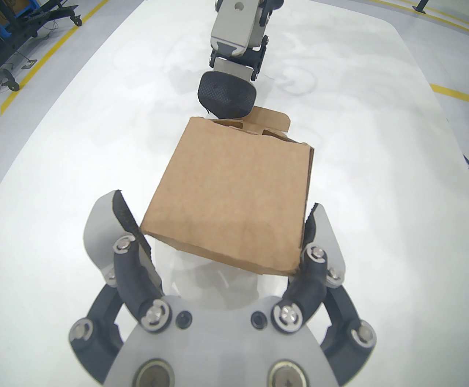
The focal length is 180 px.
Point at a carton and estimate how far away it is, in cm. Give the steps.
Pixel: (235, 198)
Endpoints: (169, 162), (306, 204)
Size in the image = √((306 − 169)² + (204 − 162)²) = 143 px
Actual size ≈ 8.1 cm
Depth = focal length × actual size ÷ size in the image = 180 × 8.1 ÷ 143 = 10.2 cm
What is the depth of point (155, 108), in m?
0.229
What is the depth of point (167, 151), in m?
0.202
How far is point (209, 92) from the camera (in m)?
0.173
